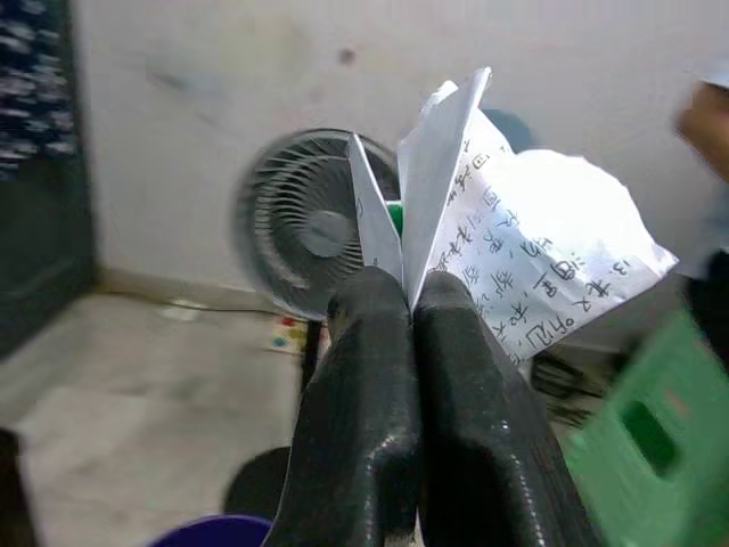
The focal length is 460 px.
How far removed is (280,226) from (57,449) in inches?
31.03

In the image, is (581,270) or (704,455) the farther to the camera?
(704,455)

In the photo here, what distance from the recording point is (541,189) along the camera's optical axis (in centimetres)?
11.7

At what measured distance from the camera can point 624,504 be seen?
919 millimetres

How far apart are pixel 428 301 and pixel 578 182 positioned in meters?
0.065

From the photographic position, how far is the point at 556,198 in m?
0.115

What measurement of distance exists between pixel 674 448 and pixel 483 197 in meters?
1.011

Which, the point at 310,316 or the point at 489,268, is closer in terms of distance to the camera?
the point at 489,268

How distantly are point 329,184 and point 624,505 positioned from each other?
872mm

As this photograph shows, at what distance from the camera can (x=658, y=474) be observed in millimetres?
877

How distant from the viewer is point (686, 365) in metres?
0.891

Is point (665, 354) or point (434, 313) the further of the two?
point (665, 354)

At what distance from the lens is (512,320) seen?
11.6 centimetres

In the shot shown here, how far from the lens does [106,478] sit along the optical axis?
0.945 metres

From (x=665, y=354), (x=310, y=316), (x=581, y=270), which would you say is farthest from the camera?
(x=665, y=354)

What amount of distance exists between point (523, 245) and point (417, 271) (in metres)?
0.038

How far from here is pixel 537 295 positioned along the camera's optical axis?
0.112 metres

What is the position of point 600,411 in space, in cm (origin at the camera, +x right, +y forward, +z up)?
(52.9, 103.0, -32.1)

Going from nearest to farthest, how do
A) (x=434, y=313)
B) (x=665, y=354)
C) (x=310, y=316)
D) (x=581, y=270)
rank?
(x=434, y=313) → (x=581, y=270) → (x=310, y=316) → (x=665, y=354)

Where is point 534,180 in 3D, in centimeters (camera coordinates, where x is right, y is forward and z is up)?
(4.4, 11.9, 2.3)

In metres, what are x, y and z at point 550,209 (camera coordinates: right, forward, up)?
(0.046, 0.114, 0.015)

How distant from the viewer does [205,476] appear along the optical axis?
0.983 meters

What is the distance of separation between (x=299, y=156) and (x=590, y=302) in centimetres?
53.2
